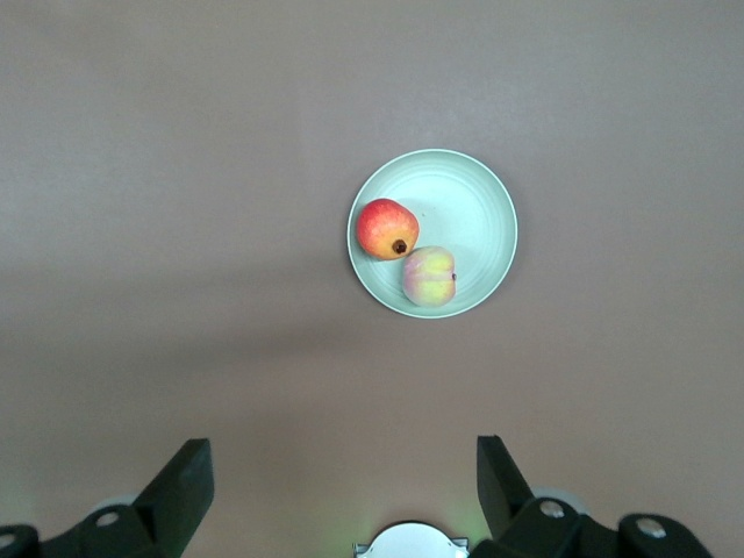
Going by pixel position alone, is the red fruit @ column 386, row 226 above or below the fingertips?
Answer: above
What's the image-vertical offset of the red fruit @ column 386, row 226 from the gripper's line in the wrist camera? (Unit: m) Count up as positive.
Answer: 0.081
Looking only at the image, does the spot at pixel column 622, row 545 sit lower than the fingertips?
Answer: yes
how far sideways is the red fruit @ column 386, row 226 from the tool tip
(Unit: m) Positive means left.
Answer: -0.028
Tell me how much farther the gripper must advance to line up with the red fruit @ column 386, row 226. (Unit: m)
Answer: 0.382
